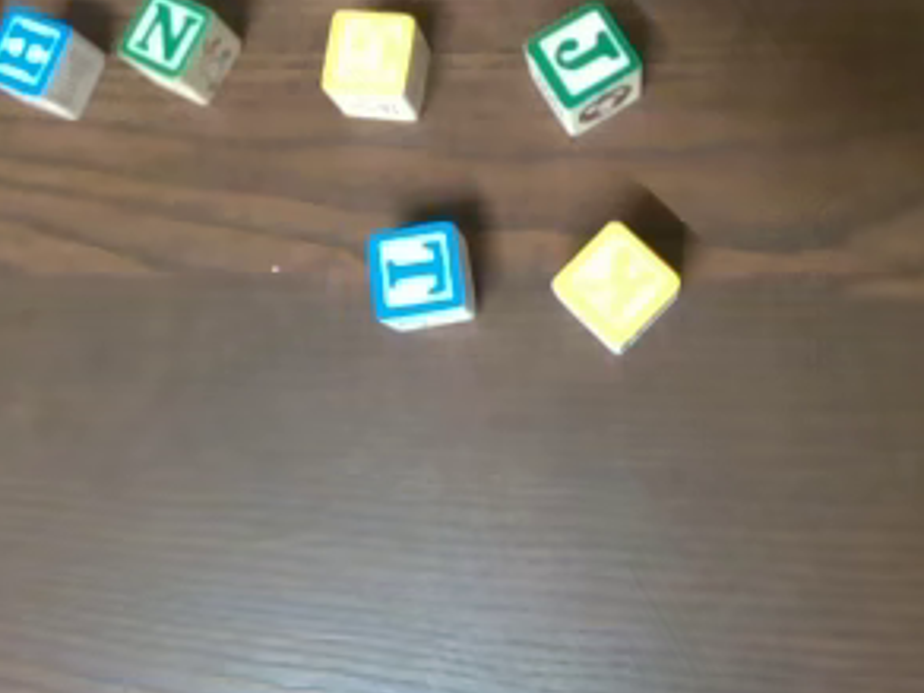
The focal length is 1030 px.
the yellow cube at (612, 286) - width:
3.2 centimeters
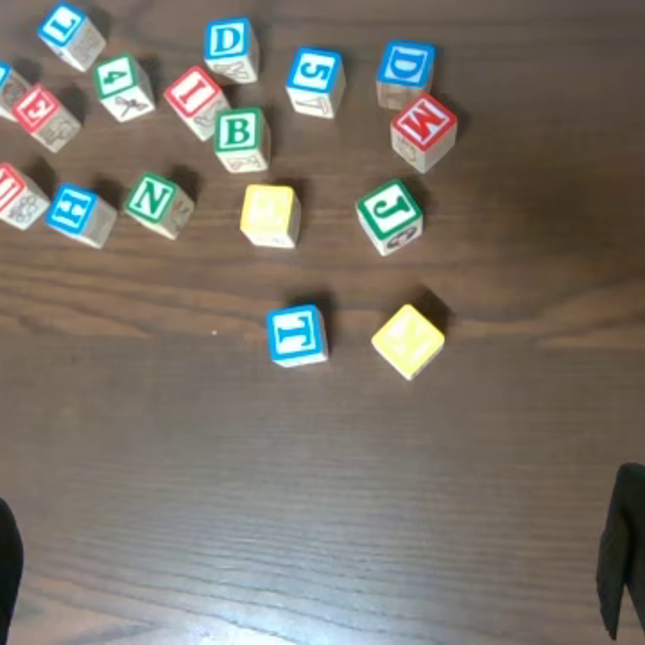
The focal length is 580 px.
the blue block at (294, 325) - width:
3.2 centimeters
